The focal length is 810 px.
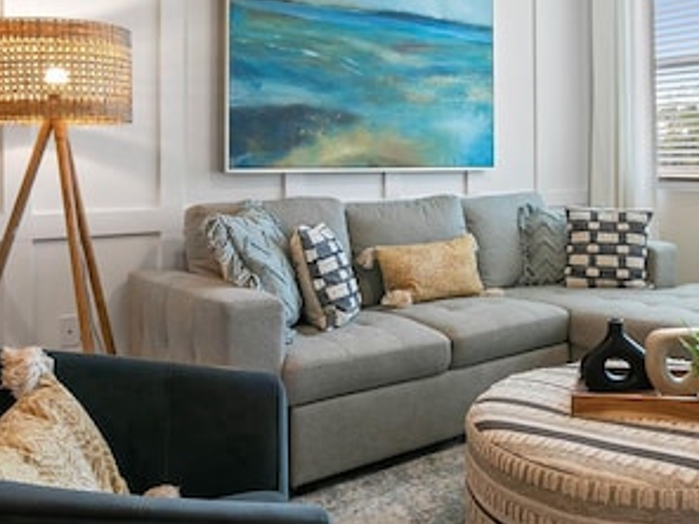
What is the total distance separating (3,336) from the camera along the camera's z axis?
2992 mm

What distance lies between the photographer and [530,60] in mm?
4451

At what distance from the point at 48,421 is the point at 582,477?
104 centimetres

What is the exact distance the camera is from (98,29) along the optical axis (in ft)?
8.56

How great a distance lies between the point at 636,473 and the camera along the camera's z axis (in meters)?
1.68

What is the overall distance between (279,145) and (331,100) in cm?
32

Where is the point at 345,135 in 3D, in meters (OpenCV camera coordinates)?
(-0.01, -0.57, 3.67)

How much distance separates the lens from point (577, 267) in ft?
12.5

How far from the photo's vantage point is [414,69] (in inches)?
152

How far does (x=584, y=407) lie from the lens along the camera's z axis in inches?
79.4

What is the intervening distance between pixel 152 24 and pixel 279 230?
2.98 ft

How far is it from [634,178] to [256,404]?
339cm

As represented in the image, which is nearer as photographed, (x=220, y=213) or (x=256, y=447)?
(x=256, y=447)

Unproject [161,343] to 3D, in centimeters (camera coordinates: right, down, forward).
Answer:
(-62, 27, 292)

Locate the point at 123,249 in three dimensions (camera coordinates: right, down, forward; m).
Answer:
(-0.82, -0.05, 3.24)

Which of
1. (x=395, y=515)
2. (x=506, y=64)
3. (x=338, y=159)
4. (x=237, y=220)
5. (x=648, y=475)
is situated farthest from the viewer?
(x=506, y=64)

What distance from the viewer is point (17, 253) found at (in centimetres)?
300

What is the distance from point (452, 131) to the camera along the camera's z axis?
4031mm

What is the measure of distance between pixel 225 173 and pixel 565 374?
1697 mm

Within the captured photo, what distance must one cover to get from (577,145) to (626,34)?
2.32ft

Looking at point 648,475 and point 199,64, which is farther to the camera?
point 199,64

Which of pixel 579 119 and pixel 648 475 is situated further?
pixel 579 119

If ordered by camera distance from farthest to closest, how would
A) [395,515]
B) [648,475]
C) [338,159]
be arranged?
[338,159] → [395,515] → [648,475]
